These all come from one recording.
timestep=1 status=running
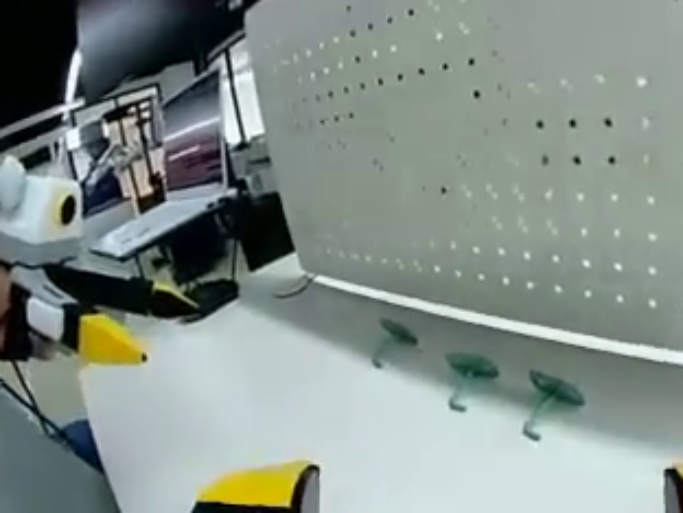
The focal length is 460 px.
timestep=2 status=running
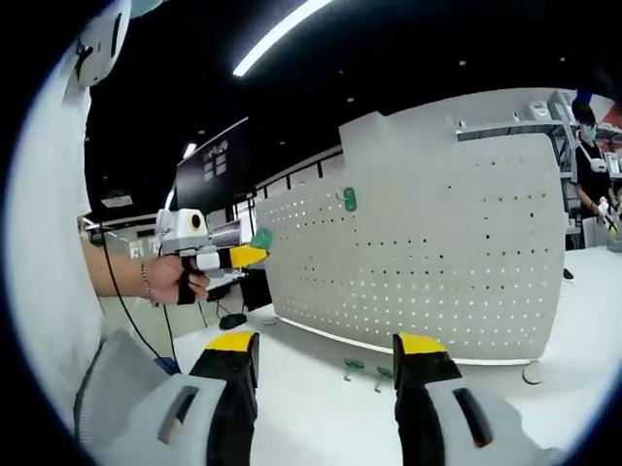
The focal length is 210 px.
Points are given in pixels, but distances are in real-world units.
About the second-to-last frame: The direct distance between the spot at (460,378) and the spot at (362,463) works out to 10.7 cm.
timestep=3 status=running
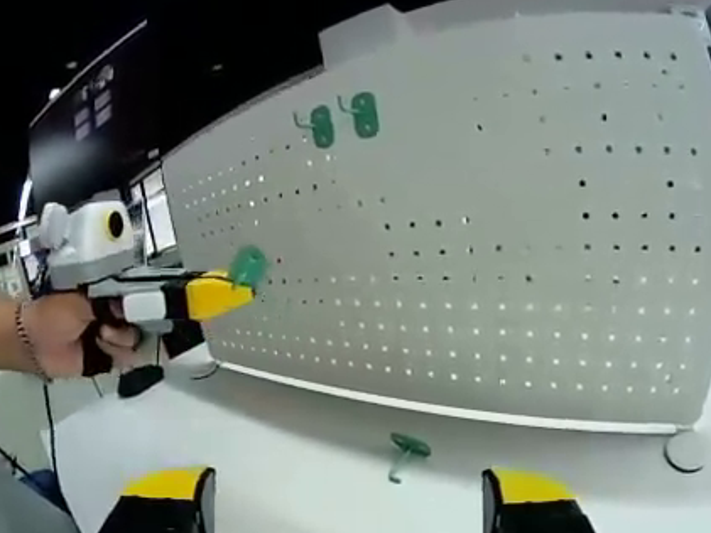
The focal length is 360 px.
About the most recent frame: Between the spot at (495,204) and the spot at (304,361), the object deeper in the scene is the spot at (304,361).
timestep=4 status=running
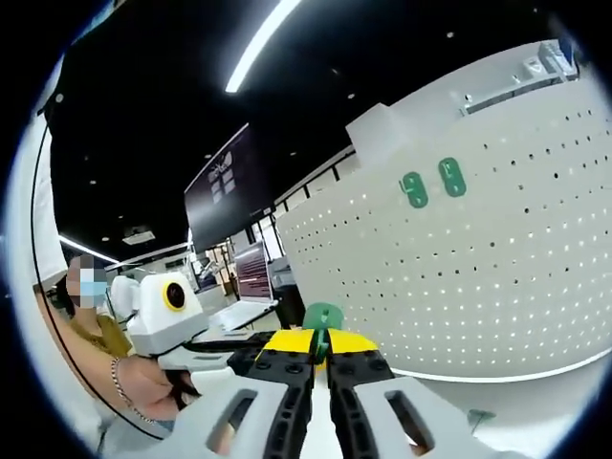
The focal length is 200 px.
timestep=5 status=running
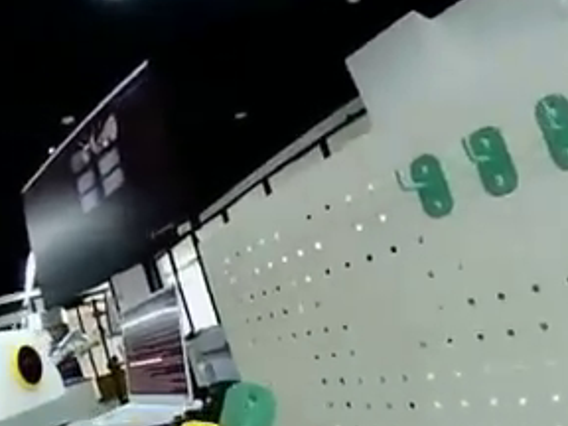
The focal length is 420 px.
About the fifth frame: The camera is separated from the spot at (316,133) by 405.0 cm.
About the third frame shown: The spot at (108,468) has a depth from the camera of 31.3 cm.
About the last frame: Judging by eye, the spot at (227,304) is 51.0 cm from the camera.
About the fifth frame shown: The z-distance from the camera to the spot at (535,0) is 204.1 cm.
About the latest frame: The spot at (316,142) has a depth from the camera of 408.1 cm.
